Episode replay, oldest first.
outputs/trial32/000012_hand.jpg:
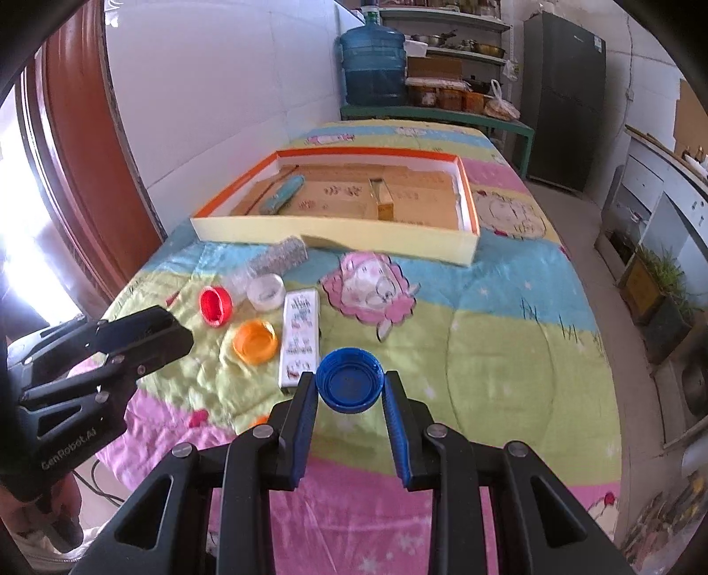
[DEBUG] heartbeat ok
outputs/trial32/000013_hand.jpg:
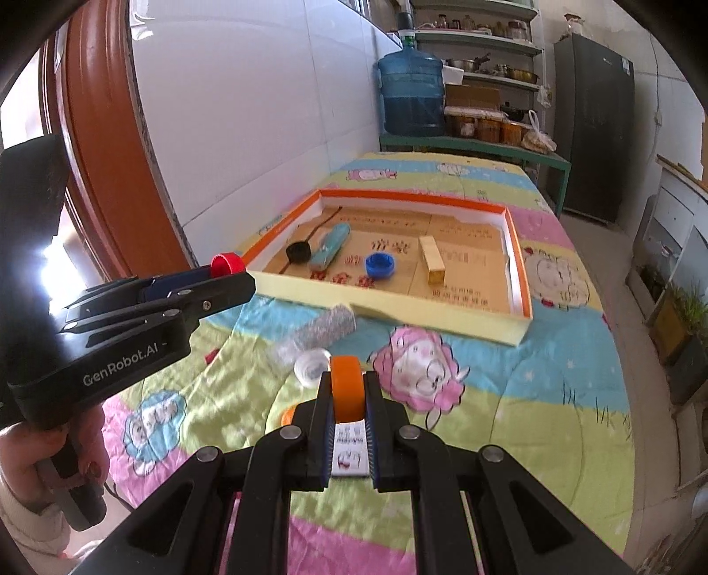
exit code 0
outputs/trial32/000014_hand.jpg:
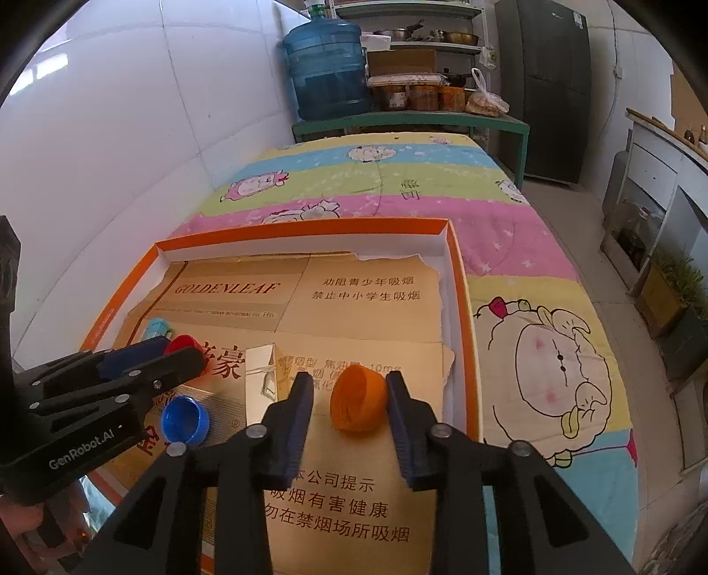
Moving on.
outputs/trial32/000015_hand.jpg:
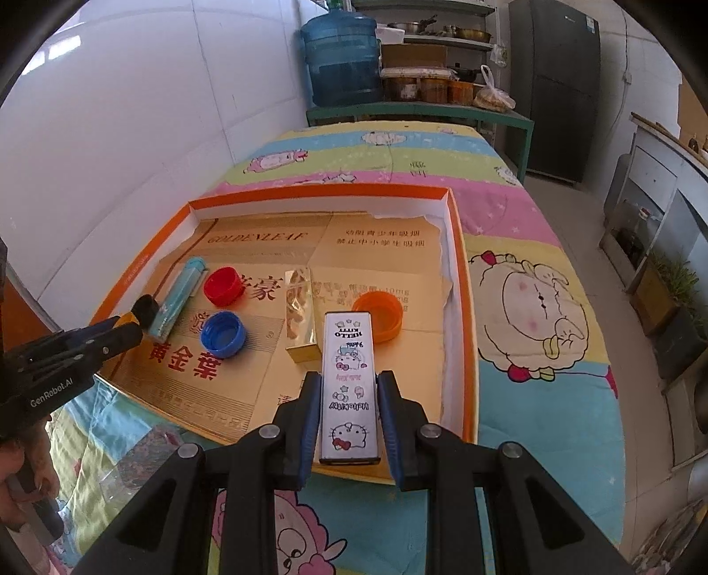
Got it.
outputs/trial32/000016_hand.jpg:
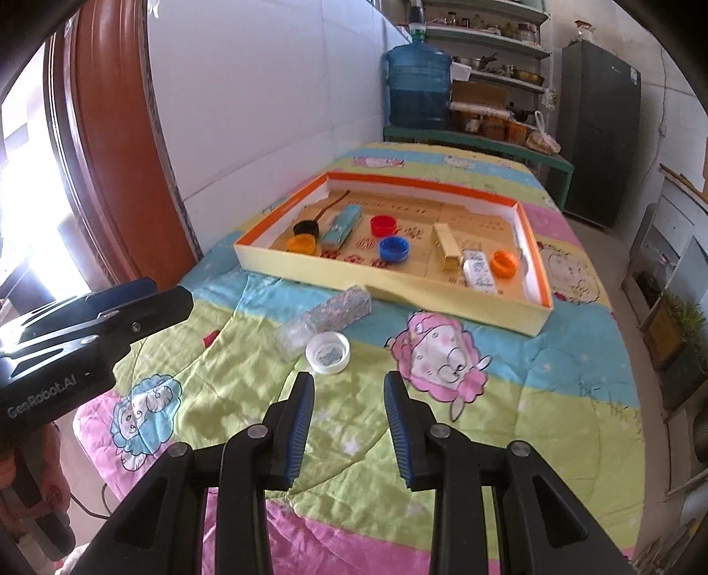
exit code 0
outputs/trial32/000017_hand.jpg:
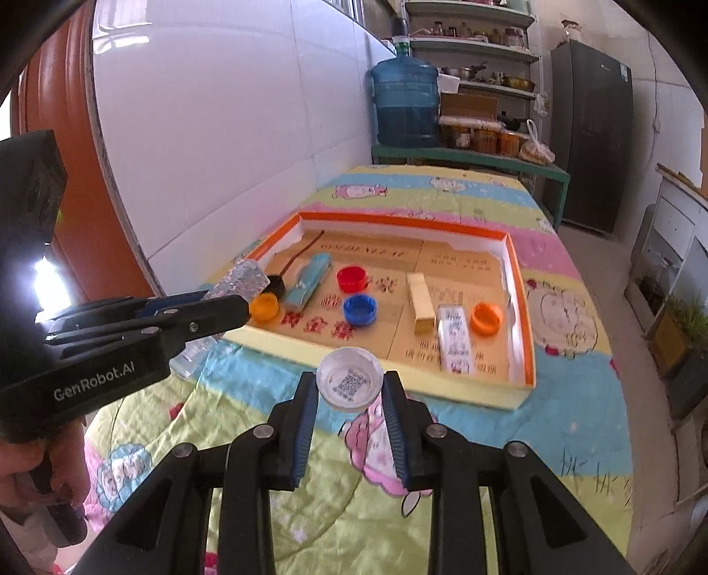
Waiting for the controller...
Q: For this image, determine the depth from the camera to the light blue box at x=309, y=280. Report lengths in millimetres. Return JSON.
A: {"result_mm": 282}
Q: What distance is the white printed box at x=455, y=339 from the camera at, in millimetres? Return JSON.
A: {"result_mm": 207}
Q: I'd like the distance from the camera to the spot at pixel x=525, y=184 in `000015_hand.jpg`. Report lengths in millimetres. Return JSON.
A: {"result_mm": 1372}
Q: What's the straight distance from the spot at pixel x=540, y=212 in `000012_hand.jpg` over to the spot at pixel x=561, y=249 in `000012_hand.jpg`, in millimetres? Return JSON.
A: {"result_mm": 85}
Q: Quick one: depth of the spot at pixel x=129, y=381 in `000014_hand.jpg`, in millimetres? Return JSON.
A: {"result_mm": 90}
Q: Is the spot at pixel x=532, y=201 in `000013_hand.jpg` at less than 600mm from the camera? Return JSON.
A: {"result": true}
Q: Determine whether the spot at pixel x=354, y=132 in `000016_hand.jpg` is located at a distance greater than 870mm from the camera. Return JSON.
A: {"result": false}
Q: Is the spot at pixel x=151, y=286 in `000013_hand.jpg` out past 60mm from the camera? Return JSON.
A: {"result": true}
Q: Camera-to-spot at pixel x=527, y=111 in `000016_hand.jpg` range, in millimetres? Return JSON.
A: {"result_mm": 1296}
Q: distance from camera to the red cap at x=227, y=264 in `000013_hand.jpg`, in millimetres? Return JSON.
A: {"result_mm": 155}
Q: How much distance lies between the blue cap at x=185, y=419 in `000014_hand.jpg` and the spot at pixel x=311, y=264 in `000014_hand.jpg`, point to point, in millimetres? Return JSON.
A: {"result_mm": 147}
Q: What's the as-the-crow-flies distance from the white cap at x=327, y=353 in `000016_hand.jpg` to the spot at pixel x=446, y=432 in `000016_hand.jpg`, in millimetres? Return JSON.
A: {"result_mm": 126}
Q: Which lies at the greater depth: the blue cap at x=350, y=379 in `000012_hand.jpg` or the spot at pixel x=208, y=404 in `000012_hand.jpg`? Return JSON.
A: {"result": "spot at pixel x=208, y=404 in `000012_hand.jpg`"}
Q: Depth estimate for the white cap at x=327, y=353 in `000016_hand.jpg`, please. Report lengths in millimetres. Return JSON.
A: {"result_mm": 192}
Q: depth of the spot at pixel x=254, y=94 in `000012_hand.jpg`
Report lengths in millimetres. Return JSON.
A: {"result_mm": 400}
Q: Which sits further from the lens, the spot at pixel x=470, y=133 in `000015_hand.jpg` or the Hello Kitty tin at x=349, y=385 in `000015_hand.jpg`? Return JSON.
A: {"result": "spot at pixel x=470, y=133 in `000015_hand.jpg`"}
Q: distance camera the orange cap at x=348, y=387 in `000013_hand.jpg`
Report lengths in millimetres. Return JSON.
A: {"result_mm": 98}
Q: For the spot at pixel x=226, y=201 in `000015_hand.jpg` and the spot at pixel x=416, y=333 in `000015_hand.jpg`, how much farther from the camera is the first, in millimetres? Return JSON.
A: {"result_mm": 108}
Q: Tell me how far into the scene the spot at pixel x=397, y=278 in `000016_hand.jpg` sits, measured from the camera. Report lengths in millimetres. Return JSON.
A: {"result_mm": 207}
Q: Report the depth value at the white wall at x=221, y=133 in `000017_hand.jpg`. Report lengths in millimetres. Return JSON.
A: {"result_mm": 300}
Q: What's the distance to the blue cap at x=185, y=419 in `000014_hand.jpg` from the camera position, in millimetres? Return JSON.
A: {"result_mm": 130}
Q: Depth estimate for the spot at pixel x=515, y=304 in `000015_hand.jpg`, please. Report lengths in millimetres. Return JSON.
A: {"result_mm": 169}
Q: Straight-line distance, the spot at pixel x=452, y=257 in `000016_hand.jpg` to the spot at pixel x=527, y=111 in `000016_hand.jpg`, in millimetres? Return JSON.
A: {"result_mm": 2161}
